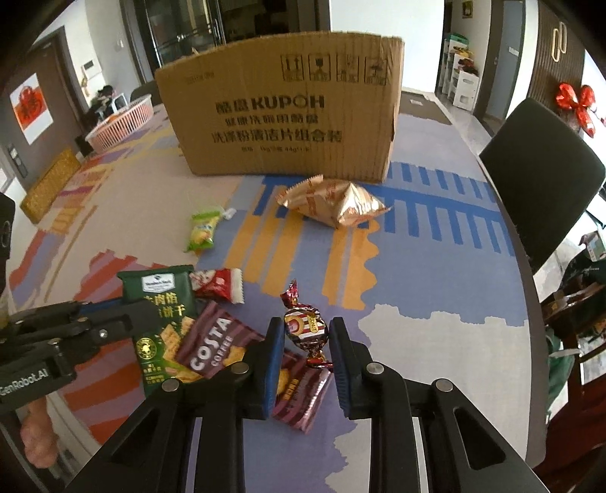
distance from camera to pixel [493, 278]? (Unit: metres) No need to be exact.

0.16

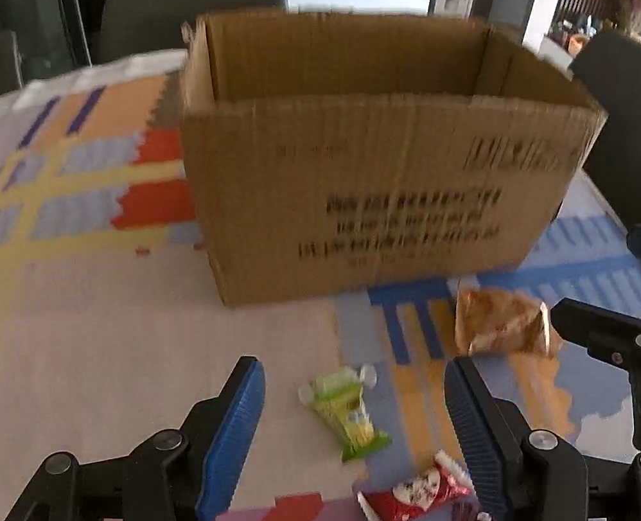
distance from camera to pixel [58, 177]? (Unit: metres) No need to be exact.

0.36

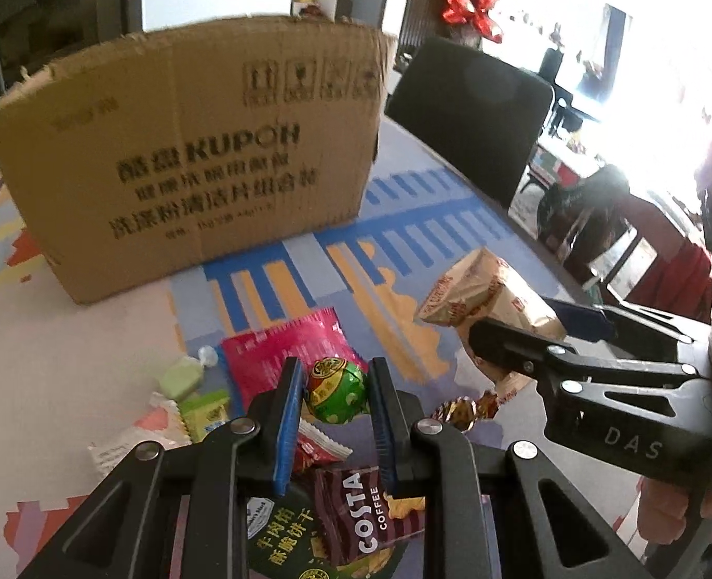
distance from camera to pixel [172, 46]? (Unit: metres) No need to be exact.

0.09

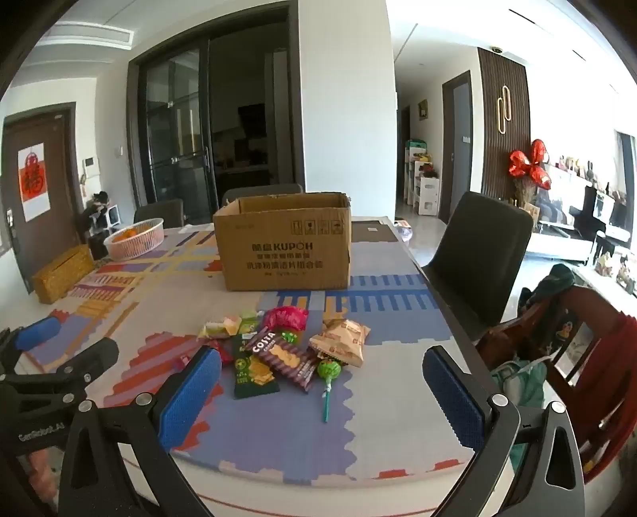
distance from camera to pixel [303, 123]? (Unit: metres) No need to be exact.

1.33

